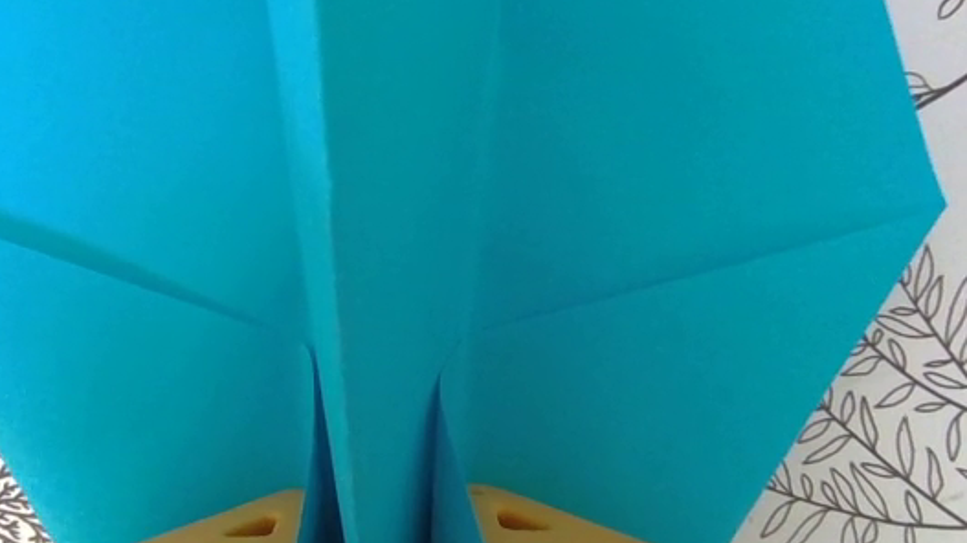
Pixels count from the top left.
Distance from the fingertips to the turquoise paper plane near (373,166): 4.7 cm.
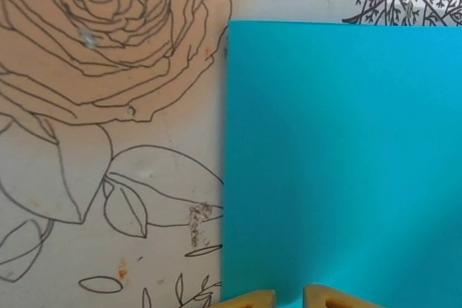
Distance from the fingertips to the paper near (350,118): 4.6 cm.
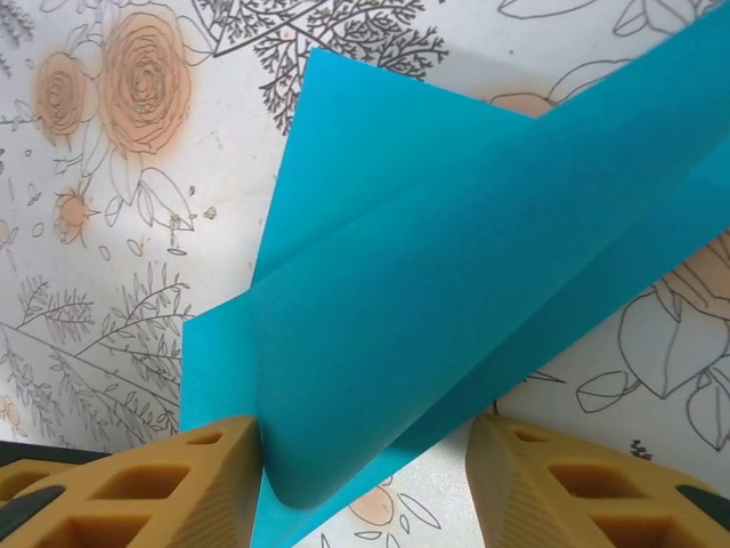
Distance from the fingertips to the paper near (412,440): 1.0 cm.
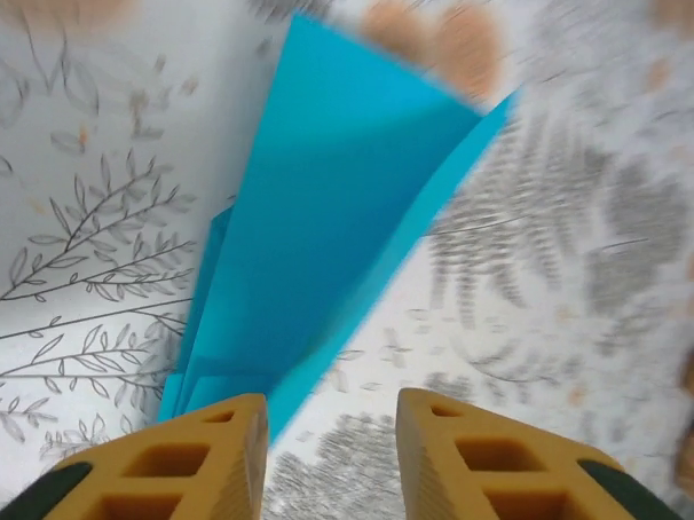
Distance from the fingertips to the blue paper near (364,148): 9.3 cm.
